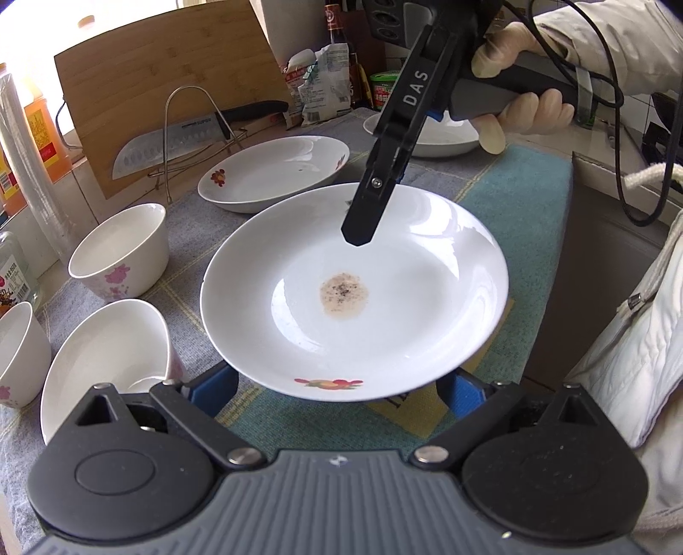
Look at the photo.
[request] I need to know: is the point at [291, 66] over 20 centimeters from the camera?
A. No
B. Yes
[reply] B. Yes
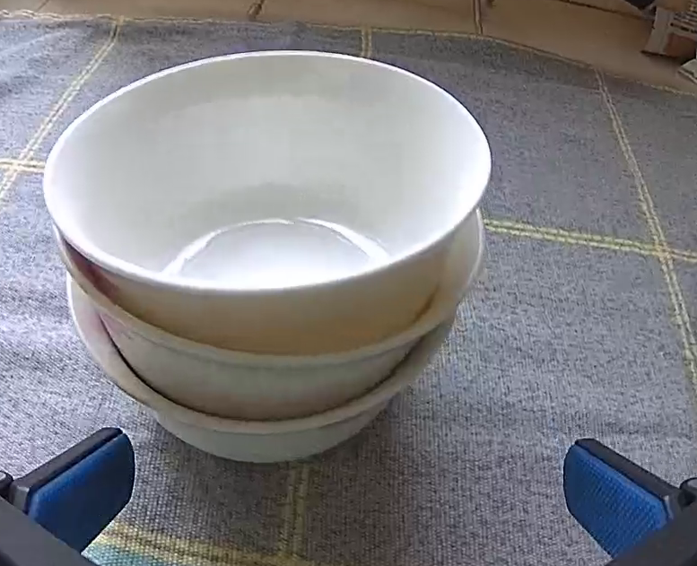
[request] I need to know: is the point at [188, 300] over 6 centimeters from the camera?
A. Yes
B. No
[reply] A. Yes
